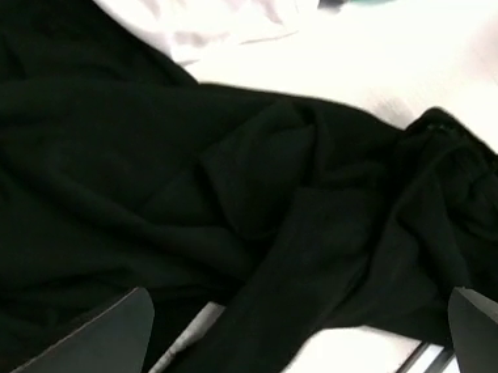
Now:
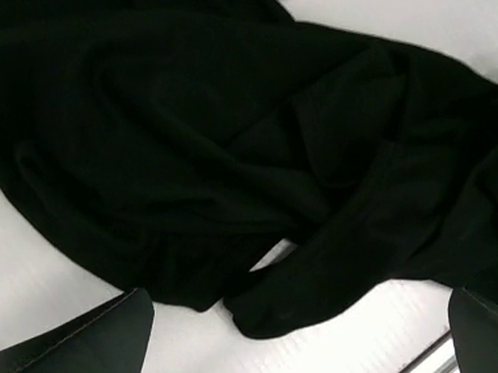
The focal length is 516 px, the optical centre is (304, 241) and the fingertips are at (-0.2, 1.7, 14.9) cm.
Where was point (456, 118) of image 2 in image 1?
[368, 161]
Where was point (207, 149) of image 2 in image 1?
[116, 215]
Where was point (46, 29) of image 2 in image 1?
out of view
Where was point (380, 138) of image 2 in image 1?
[295, 186]
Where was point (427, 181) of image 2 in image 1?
[349, 223]
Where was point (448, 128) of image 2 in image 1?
[362, 171]
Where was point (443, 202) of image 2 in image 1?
[368, 242]
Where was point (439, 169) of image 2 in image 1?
[359, 210]
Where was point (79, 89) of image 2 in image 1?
out of view
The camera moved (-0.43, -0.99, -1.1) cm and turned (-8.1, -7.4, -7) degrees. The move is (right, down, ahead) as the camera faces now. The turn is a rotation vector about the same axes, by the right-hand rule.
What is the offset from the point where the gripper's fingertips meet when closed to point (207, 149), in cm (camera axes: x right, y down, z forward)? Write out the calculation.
Match in image 1: (116, 215)
Lens distortion: small
Without the rotation = (116, 215) rotated by (8.1, 7.4, 7) degrees = (194, 125)
Shift in y = 125 - 149 = -24 px
Pixels from centre = 125 - 241 = -116 px
Depth = (focal length * move down - pixels from centre * move ahead) / shift = (516 * (-0.99) - (-116) * (-1.1)) / (-24) = (-510.84 - 127.6) / (-24) = -638.44 / (-24) = 26.6 cm
Right of the camera = (x - centre x) * depth / focal length = (207 - 304) * 26.6 / 516 = -5.0 cm
Down from the camera = (y - centre y) * depth / focal length = (149 - 241) * 26.6 / 516 = -4.7 cm
From the fingertips = (right, down, depth) - fingertips = (-5.0, -4.7, 26.6) - (-0.2, 1.7, 14.9) = (-4.8, -6.4, 11.7) cm
Would closing now pinch that exact spot? no
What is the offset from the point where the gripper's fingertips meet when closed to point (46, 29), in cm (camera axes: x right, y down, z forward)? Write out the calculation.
Match in image 1: out of view, so can't triangulate
Estimated depth ≈ 24.3 cm
Right of the camera ≈ -12.3 cm
Down from the camera ≈ -10.1 cm
From the fingertips = (right, down, depth) - fingertips = (-12.3, -10.1, 24.3) - (-0.2, 1.7, 14.9) = (-12.1, -11.8, 9.4) cm
Would closing now pinch that exact spot? no
